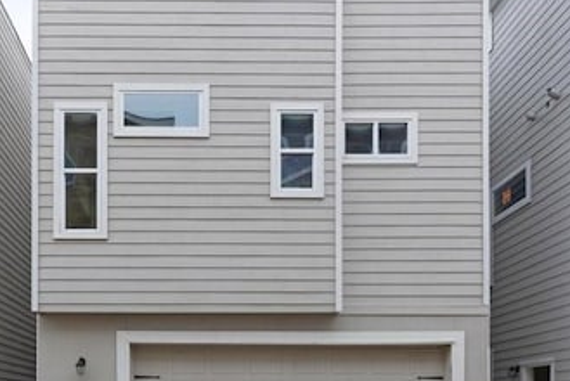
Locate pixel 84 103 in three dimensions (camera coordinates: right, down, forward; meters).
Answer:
(-2.23, -0.97, 9.39)

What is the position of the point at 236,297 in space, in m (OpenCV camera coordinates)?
(-0.54, 1.17, 9.43)

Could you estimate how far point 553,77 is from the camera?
12.0 meters

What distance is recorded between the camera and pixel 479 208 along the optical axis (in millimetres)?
10103

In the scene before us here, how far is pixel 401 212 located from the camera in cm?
1002

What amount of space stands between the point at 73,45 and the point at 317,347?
4.39 metres

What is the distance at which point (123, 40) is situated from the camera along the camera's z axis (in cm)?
951

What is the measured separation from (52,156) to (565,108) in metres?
6.58

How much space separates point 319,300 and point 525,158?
492 cm

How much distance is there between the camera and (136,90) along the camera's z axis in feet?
31.1

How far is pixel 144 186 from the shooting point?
370 inches

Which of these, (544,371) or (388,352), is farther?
(544,371)

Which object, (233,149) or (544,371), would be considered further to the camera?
(544,371)

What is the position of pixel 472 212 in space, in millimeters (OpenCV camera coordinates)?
(2113, 252, 10093)

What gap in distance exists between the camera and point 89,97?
941 centimetres

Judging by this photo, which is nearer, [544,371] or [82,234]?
[82,234]

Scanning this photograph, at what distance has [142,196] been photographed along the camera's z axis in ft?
30.8

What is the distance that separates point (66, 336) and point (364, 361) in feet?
11.2

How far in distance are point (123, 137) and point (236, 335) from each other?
255 centimetres

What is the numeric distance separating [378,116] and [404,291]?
2.03 metres

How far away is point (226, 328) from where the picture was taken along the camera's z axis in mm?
9633
